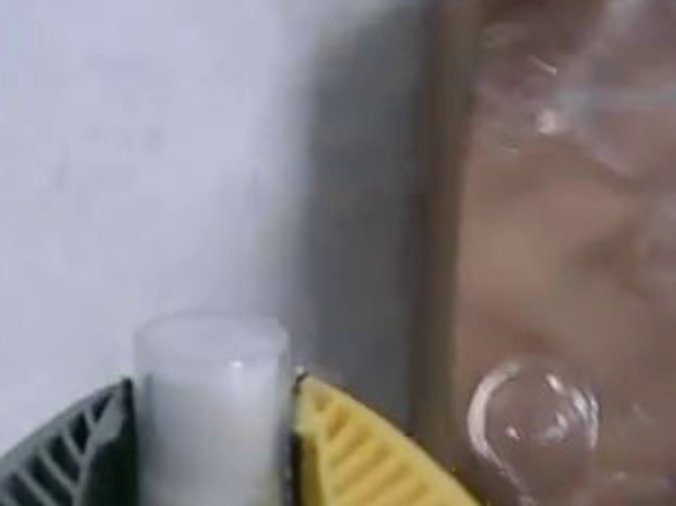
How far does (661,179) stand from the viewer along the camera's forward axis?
0.27 m

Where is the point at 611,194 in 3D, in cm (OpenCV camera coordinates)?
(7.1, -1.5, 26.8)

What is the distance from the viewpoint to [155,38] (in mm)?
246

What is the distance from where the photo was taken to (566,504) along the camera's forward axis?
285mm

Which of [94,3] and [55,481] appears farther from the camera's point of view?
[94,3]

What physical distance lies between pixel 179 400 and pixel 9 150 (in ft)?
0.49

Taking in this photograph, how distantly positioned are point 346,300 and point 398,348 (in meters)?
0.02

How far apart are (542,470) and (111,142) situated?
14.9 cm

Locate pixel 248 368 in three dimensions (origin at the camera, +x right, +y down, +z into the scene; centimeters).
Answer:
(-1.1, 1.4, 12.0)

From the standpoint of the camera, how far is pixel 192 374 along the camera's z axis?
0.12 metres

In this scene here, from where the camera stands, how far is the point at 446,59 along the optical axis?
24.2cm

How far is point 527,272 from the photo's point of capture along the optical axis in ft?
0.89

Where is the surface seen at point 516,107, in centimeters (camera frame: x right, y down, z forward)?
(4.5, -3.7, 25.9)

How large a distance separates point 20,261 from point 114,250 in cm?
2.5

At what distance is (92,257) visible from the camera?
0.26 meters

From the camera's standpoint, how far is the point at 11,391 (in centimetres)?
25.8

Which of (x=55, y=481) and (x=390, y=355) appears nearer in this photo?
(x=55, y=481)

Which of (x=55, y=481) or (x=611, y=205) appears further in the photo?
(x=611, y=205)

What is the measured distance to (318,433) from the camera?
12.3 centimetres

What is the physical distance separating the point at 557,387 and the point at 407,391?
0.134 ft

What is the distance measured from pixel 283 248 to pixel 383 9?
67 millimetres
